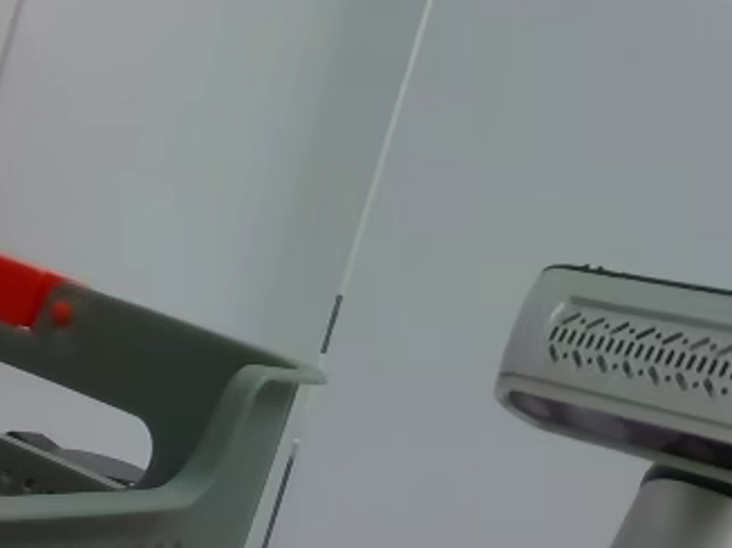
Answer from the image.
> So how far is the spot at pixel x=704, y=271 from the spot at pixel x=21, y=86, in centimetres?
~46.1 centimetres
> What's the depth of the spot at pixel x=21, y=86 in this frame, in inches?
~25.9 inches
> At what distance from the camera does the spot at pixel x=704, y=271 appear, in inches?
~35.2 inches
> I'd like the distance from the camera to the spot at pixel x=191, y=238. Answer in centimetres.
~81.6 centimetres
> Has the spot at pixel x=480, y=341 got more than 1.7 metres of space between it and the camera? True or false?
False
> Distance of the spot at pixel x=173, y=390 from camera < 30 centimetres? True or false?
False
